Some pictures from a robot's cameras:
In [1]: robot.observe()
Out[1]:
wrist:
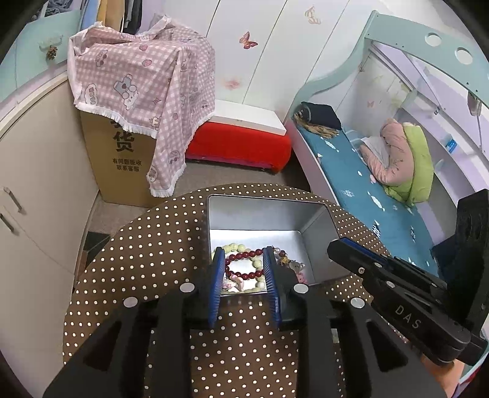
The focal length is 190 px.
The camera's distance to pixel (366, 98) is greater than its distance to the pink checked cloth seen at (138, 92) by 81.1 cm.
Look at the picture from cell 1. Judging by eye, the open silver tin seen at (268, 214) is 21.6 cm from the camera.
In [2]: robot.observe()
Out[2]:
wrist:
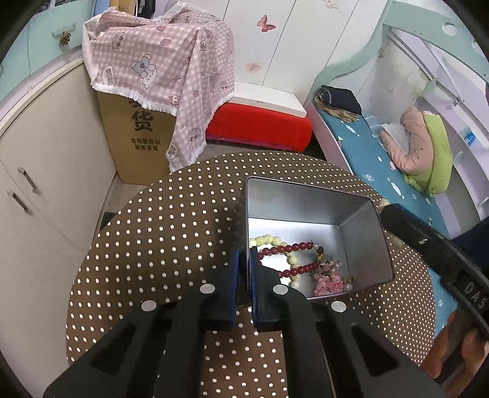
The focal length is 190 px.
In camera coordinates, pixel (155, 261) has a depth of 15.7 cm.
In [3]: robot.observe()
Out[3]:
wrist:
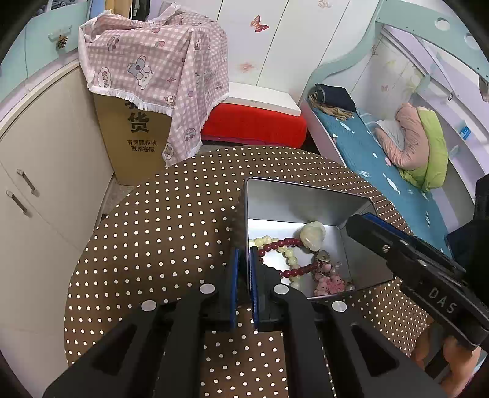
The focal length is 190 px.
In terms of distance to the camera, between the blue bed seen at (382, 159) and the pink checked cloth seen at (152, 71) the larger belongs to the blue bed.
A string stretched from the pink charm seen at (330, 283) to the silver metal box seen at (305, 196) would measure 9.4 cm.
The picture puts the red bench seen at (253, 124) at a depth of 115.2 cm.
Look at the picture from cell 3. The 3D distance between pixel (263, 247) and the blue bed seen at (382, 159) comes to 132.6 cm.
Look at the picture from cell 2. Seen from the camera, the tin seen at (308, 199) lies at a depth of 17.7 cm.
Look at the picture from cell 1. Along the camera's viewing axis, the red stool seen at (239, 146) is 121.4 cm out.
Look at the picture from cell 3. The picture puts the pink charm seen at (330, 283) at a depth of 16.8 cm.
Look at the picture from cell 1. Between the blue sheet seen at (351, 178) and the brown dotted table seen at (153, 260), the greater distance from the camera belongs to the blue sheet.
